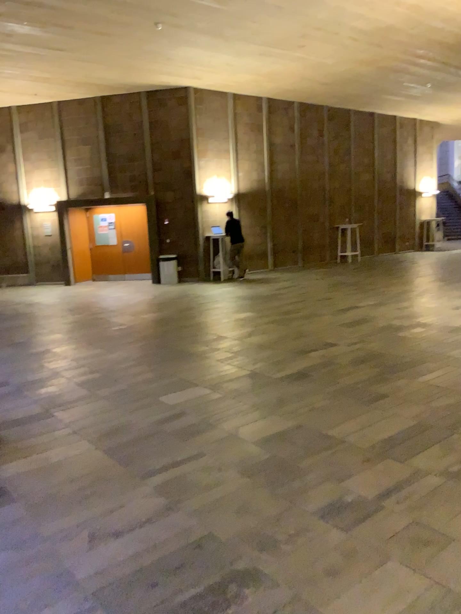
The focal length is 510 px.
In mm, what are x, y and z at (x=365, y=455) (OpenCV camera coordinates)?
(807, 927, 3047)

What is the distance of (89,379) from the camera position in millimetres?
4879

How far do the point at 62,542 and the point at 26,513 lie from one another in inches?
14.4

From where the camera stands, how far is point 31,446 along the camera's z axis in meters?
3.43

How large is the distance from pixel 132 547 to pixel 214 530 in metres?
0.38

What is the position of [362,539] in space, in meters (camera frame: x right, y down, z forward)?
(0.59, 1.06, 2.27)

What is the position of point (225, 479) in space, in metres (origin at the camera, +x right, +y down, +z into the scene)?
(-0.02, 1.00, 2.85)

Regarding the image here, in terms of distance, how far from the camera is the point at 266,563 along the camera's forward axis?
2.13 metres

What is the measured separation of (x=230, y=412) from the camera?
386 cm

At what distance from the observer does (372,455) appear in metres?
3.04

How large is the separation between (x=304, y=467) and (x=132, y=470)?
3.32ft

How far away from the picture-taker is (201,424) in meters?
3.65

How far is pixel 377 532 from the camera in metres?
2.31

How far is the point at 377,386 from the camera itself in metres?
4.27

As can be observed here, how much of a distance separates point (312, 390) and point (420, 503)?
177 cm

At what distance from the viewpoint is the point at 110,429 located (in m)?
3.65
